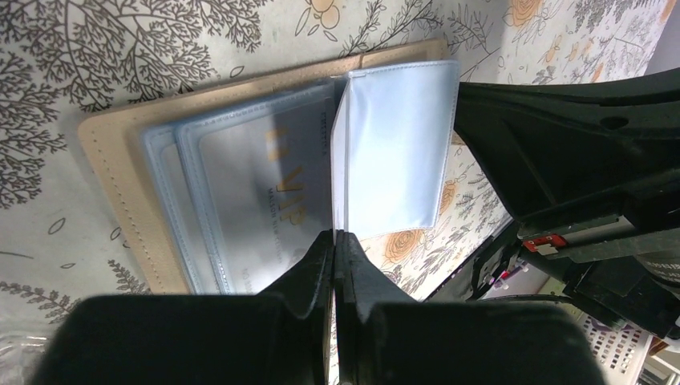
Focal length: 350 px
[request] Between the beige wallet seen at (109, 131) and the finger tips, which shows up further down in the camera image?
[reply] the finger tips
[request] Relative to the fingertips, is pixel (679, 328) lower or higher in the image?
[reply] lower
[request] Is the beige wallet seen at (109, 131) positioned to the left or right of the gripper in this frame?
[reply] left
